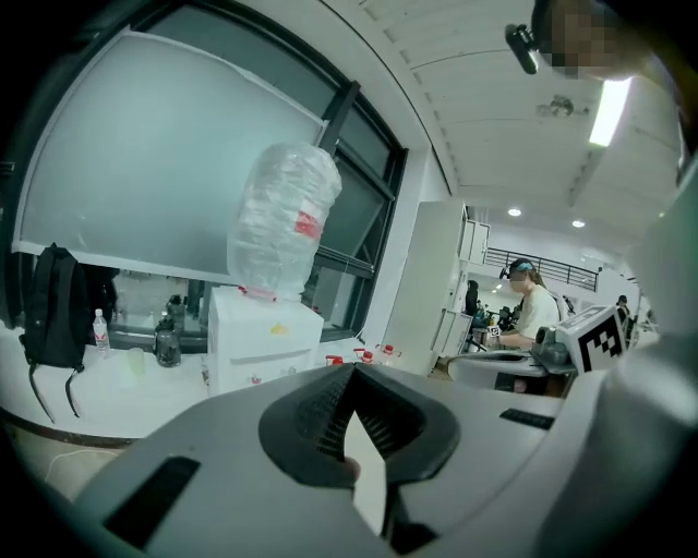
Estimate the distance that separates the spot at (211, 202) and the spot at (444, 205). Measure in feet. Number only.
5.6
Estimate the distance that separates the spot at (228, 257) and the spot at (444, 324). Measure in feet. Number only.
5.5
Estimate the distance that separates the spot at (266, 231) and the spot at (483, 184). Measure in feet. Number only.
10.2
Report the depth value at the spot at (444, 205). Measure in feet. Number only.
4.3
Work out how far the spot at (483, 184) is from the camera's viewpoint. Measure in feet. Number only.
6.4
